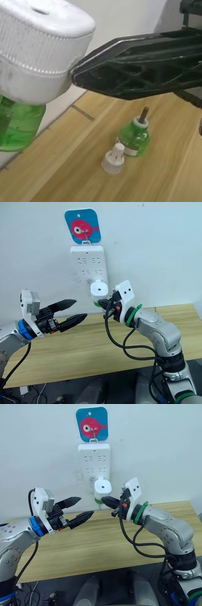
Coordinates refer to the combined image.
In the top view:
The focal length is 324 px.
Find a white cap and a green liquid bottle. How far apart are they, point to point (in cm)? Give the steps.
White cap: pixel (113, 158), depth ≈ 42.3 cm
Green liquid bottle: pixel (4, 118), depth ≈ 13.7 cm
Gap in the image plane ≈ 10.6 cm
Depth gap = 42.3 - 13.7 = 28.6 cm
Distance = sqrt(gap in the image plane^2 + depth gap^2) = sqrt(10.6^2 + 28.6^2) = 30.5 cm
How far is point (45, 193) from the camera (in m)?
0.388
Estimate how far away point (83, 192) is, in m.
0.400
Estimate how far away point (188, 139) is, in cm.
51.8
